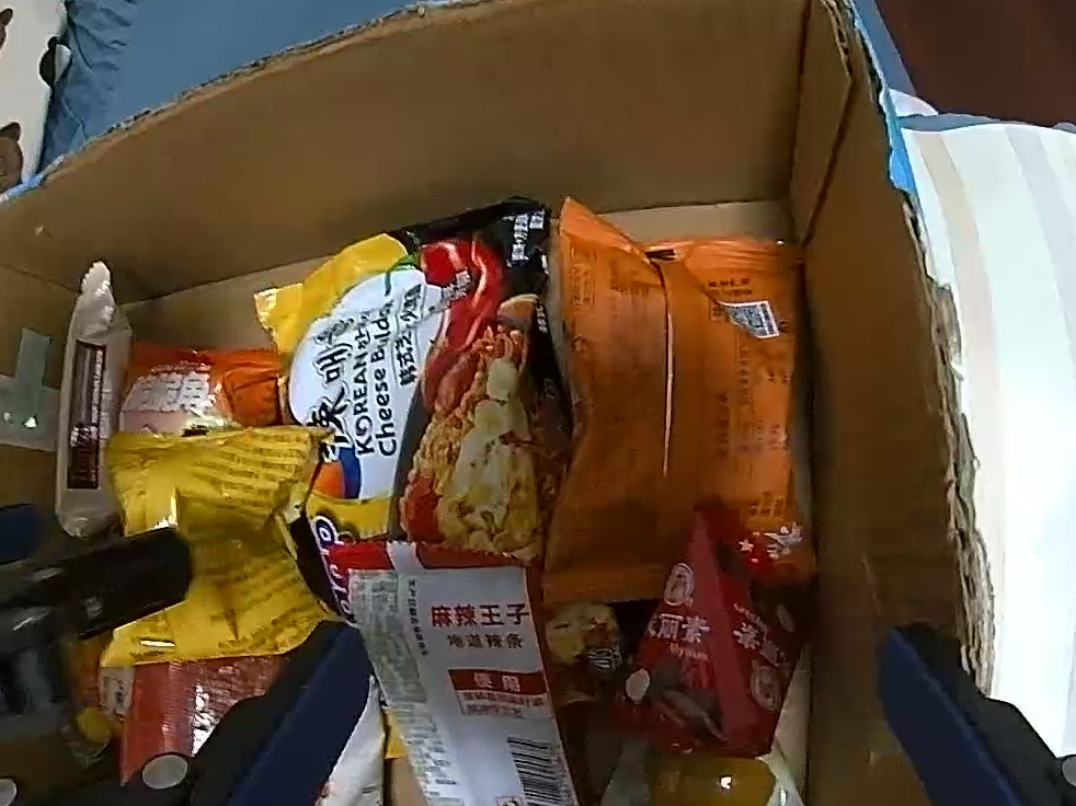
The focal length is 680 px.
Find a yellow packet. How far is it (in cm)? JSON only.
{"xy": [228, 491], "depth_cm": 18.1}
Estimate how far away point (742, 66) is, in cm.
16.1
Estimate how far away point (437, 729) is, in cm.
18.5
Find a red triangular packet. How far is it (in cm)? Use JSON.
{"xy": [714, 658], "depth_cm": 16.2}
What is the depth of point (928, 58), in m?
1.088
